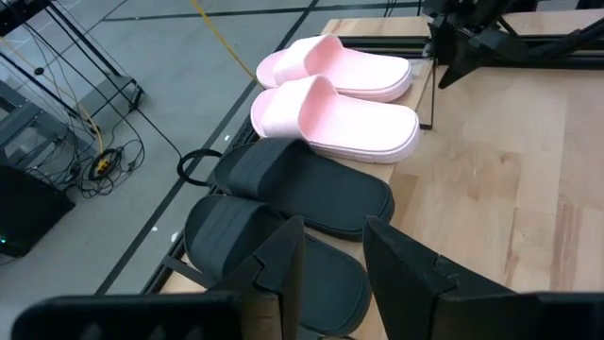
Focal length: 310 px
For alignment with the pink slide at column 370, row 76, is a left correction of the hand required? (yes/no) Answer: no
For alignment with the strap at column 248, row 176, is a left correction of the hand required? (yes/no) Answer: yes
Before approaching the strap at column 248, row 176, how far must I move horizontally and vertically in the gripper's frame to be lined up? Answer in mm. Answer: left by 75 mm, then down by 68 mm
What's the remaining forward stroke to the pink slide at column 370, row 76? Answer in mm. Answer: roughly 352 mm
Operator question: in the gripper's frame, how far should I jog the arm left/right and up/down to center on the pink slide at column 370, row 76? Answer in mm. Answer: right by 81 mm, then up by 36 mm
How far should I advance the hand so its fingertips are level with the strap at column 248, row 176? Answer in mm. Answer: roughly 233 mm
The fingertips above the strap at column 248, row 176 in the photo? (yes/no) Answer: no
